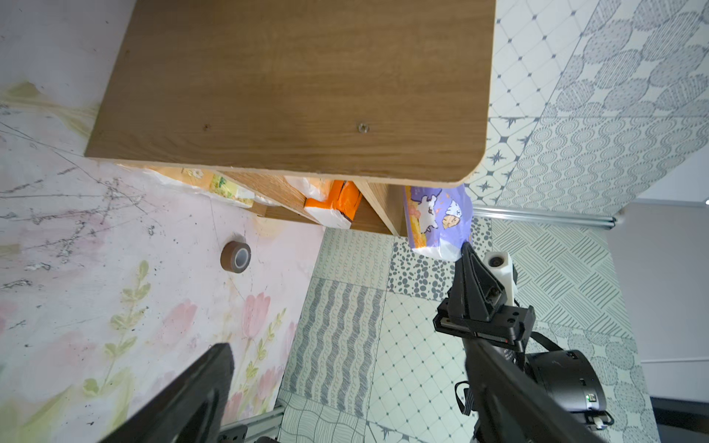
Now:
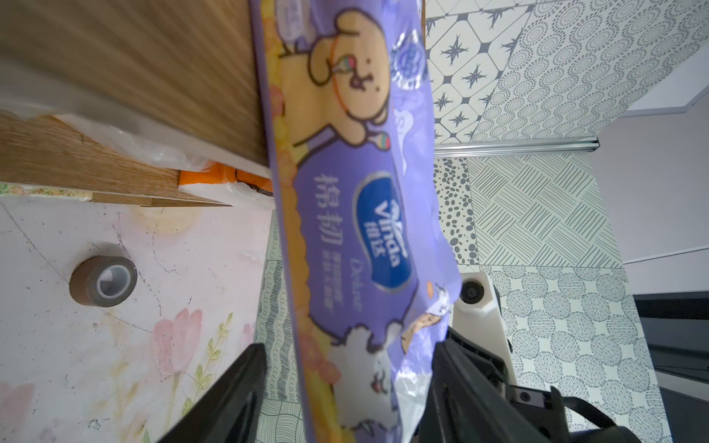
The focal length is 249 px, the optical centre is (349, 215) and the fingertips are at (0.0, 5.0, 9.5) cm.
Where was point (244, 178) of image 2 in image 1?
[340, 208]
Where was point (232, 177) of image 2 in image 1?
[335, 207]
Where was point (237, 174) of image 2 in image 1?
[337, 205]
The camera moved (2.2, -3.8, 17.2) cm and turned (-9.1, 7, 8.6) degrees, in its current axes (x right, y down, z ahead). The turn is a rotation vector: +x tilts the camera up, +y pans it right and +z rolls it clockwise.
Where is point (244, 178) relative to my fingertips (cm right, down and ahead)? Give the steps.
In image 1: (340, 208)
Lens distortion: small
With the camera's turn undone = (340, 208) rotated by (9.1, -7, -8.6) degrees = (305, 171)
Disparity in x = 305 − 244 = 61 px
Pixels from centre = 305 − 349 = -44 px
Depth = (focal length × move right − pixels from centre × move ahead) ÷ disparity = (249 × 2.2 − (-44) × 17.2) ÷ 61 = (547.8 − (-756.8)) ÷ 61 = 1304.6 ÷ 61 = 21.4 cm
Right of the camera ≈ -9.0 cm
Down from the camera ≈ -3.0 cm
Offset = (right, down, depth) − fingertips = (-9.0, -3.0, 21.4) − (0.0, 5.0, 9.5) = (-9.0, -8.0, 11.9) cm
Between the fingers? no
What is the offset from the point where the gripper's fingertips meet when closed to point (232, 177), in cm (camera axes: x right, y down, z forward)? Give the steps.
In image 1: (335, 207)
Lens distortion: small
With the camera's turn undone = (335, 207) rotated by (9.1, -7, -8.6) degrees = (300, 171)
Disparity in x = 300 − 232 = 68 px
Pixels from centre = 300 − 349 = -49 px
Depth = (focal length × move right − pixels from centre × move ahead) ÷ disparity = (249 × 2.2 − (-49) × 17.2) ÷ 68 = (547.8 − (-842.8)) ÷ 68 = 1390.6 ÷ 68 = 20.4 cm
Right of the camera ≈ -9.6 cm
Down from the camera ≈ -2.9 cm
Offset = (right, down, depth) − fingertips = (-9.6, -2.9, 20.4) − (0.0, 5.0, 9.5) = (-9.6, -7.9, 10.9) cm
Between the fingers? no
